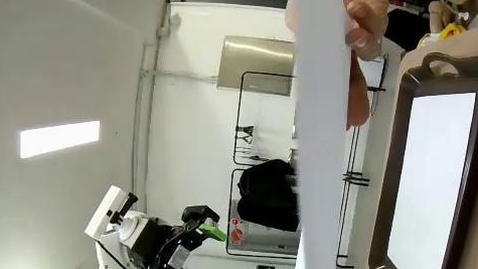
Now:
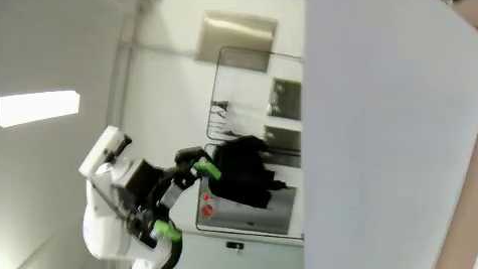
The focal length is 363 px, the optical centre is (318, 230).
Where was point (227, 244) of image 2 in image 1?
[258, 268]
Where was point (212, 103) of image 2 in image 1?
[238, 128]
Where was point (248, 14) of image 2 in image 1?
[267, 37]
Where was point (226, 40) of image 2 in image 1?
[248, 65]
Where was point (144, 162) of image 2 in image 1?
[151, 222]
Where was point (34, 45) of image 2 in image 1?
[53, 78]
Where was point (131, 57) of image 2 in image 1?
[153, 85]
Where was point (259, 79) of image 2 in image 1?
[282, 102]
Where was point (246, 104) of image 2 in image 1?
[270, 128]
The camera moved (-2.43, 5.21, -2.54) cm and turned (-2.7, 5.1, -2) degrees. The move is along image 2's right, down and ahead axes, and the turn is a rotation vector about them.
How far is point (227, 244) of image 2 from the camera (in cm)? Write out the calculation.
Match in image 1: (258, 268)
Lens distortion: small
With the camera's turn undone = (258, 268) rotated by (2.7, -5.1, 2) degrees = (223, 249)
Parallax in y = 249 - 244 = 5 px, too small to triangulate
Estimated depth: about 451.8 cm
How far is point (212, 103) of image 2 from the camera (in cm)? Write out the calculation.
Match in image 1: (238, 128)
Lens distortion: too large to triangulate
Estimated depth: about 379.5 cm
